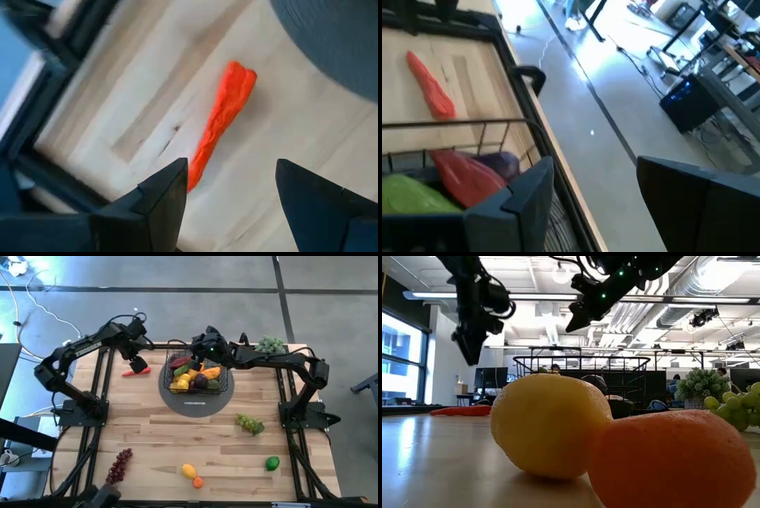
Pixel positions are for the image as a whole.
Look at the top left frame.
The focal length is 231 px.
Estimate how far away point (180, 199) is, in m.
0.091
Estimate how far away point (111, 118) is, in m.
0.235
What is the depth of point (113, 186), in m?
0.252
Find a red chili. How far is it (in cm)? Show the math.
Pixel: (221, 121)
Endpoints: (196, 185), (243, 66)
Apparent size = sqrt((243 - 196)^2 + (185 - 66)^2) = 128 px
Real size: about 12.4 cm
Depth = focal length * real size / apparent size = 231 * 12.4 / 128 = 22.4 cm
